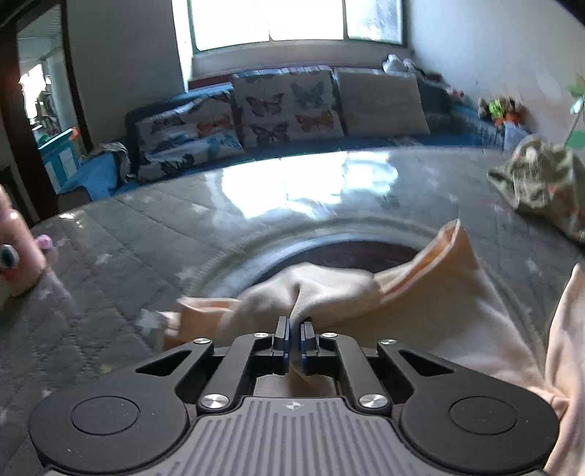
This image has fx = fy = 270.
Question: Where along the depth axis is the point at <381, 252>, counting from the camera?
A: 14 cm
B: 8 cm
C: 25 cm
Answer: C: 25 cm

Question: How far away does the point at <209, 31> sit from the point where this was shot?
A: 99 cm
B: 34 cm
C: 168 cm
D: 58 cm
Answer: C: 168 cm

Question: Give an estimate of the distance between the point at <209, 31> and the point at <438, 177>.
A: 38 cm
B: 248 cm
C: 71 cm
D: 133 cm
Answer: B: 248 cm

